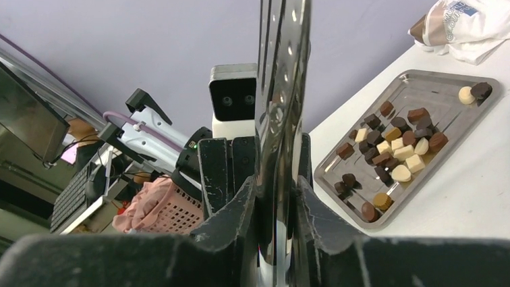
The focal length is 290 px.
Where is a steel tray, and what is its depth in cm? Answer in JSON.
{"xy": [421, 89], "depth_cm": 63.4}
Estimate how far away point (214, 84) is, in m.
0.219
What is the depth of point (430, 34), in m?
0.636
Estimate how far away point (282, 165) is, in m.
0.105
